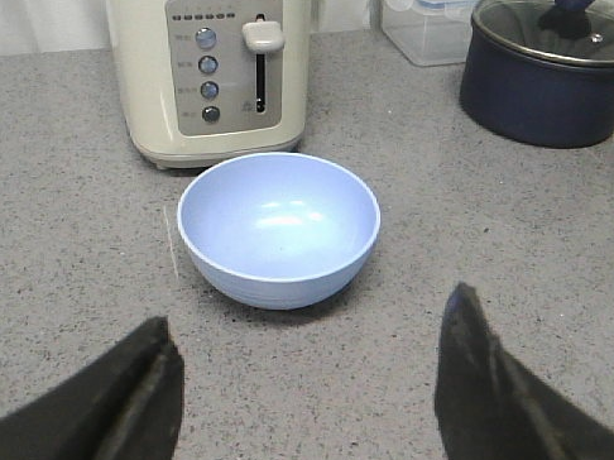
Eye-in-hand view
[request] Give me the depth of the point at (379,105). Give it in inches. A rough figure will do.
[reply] Depth: 25 in.
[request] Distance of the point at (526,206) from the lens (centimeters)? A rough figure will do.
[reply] Approximately 52 cm.
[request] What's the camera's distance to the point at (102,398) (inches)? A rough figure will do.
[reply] 3 in, roughly.
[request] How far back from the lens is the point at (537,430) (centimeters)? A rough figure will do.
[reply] Close to 8 cm.
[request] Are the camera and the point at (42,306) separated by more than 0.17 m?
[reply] Yes
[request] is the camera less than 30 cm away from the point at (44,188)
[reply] No
